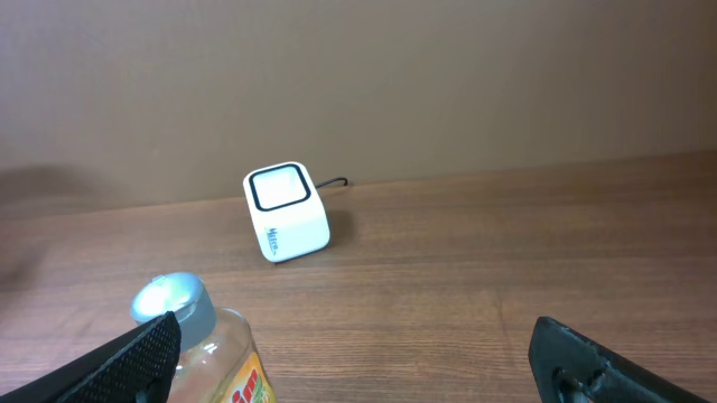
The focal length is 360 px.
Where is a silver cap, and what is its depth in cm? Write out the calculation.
Pixel: (175, 292)
Edges: (145, 286), (213, 327)
Size in pixels = √((213 - 145)² + (327 - 286)²) = 79 px
Actual size ≈ 3.6 cm
Depth = focal length · actual size / size in pixels = 360 · 3.6 / 79 = 16.4 cm
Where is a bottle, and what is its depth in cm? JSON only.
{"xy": [220, 375], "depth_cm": 16.9}
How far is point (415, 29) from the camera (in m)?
0.511
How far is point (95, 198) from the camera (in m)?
0.714
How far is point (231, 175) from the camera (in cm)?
65.5
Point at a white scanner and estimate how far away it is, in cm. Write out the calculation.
Pixel: (287, 212)
Edges: (253, 220), (319, 200)
Size in pixels = √((319 - 253)² + (220 - 200)²) = 69 px
Actual size ≈ 8.7 cm
Depth = focal length · actual size / size in pixels = 360 · 8.7 / 69 = 45.4 cm
